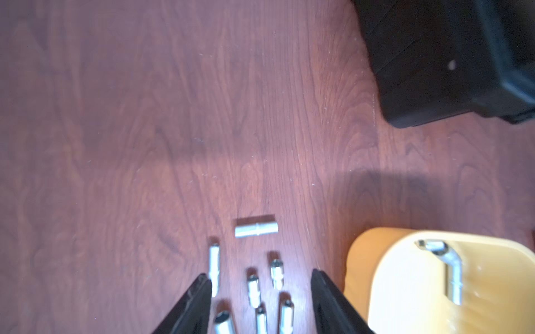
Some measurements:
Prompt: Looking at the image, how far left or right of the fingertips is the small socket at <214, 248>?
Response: 5.3cm to the left

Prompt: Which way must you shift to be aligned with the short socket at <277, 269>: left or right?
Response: right

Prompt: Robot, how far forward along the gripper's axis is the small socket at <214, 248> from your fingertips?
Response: 8.1cm

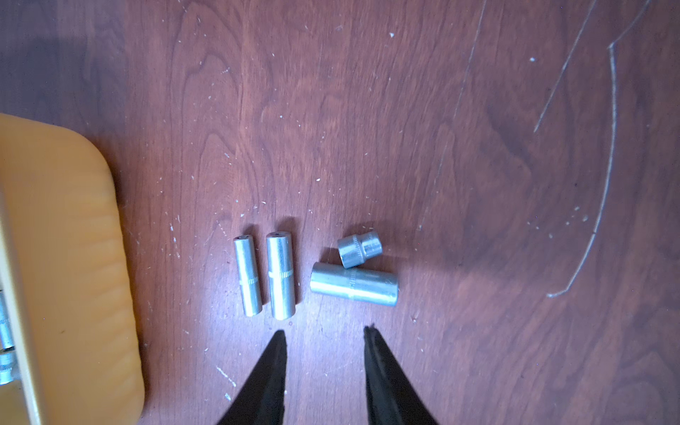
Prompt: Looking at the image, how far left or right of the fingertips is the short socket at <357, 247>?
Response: 1.3cm to the right

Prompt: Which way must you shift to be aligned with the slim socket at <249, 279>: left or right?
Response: left

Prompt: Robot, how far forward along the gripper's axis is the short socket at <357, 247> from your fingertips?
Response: 4.2cm

